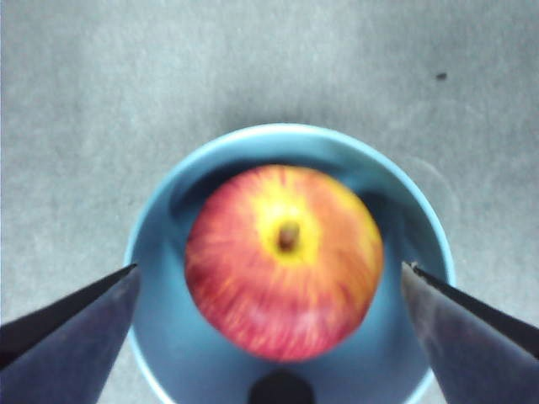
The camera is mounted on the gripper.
What's the remaining forward stroke to the blue bowl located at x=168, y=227?
around 2.9 centimetres
What planar move lines the claw up with the apple, no forward motion?
0.3 centimetres right, then 0.6 centimetres up
Is the gripper lined up with the blue bowl to within 2.1 centimetres? (yes/no)
no
